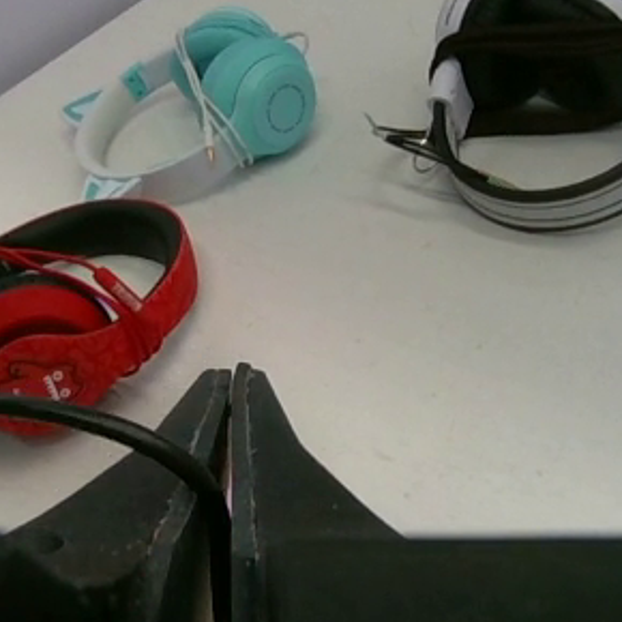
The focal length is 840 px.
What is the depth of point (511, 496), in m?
0.38
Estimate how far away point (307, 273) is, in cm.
51.6
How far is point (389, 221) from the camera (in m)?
0.53
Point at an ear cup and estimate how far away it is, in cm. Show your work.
Pixel: (258, 80)
Edges: (234, 48), (301, 138)
Size in the image = √((301 - 234)² + (138 - 48)²) = 112 px
Real size ≈ 7.7 cm
Depth = focal length · real size / size in the image = 840 · 7.7 / 112 = 57.8 cm
